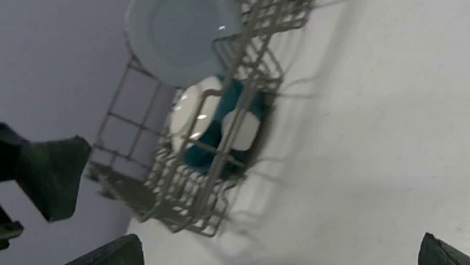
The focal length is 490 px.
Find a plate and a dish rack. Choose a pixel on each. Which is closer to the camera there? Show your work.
Plate: pixel (182, 10), depth ~ 61.1 cm
Dish rack: pixel (139, 169), depth ~ 83.8 cm
Depths: 61.1 < 83.8
Closer to the camera: plate
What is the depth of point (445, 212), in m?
0.276
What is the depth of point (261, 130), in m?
0.518
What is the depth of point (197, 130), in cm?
48.5
